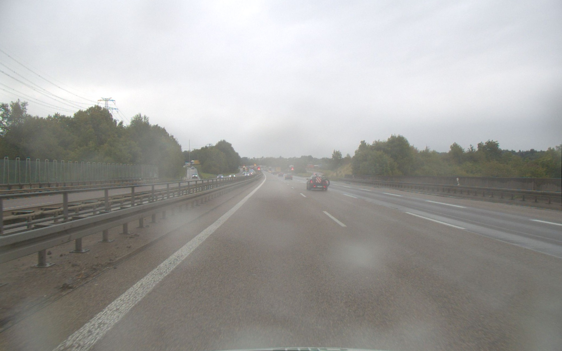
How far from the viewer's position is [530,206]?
84.5 ft

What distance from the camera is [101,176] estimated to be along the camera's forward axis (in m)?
68.8

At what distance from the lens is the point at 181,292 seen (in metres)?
6.30

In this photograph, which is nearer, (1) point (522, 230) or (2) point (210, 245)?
(2) point (210, 245)

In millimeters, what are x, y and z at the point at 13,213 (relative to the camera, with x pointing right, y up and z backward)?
(-6314, -901, -10964)

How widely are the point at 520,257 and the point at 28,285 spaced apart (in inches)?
343

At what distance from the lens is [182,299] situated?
19.4ft

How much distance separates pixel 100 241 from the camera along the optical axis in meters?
10.2

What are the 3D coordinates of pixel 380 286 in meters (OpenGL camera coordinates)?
(1.33, -1.52, -6.63)

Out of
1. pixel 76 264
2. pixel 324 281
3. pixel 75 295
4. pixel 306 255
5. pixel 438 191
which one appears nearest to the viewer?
pixel 75 295

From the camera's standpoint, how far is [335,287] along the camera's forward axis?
6.58m

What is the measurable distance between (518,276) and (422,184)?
130 ft

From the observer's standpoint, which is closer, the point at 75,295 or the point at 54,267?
the point at 75,295

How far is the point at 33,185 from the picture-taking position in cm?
4914

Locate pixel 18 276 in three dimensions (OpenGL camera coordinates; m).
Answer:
(-3.73, -1.39, -6.61)

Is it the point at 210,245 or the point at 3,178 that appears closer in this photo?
the point at 210,245

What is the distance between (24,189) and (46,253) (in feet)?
153

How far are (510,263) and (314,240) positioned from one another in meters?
4.40

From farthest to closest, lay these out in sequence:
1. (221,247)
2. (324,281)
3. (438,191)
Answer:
(438,191) → (221,247) → (324,281)

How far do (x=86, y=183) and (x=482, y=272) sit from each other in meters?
62.9

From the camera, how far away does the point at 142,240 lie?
414 inches

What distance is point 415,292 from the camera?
6460 mm

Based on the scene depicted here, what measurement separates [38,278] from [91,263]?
119 centimetres
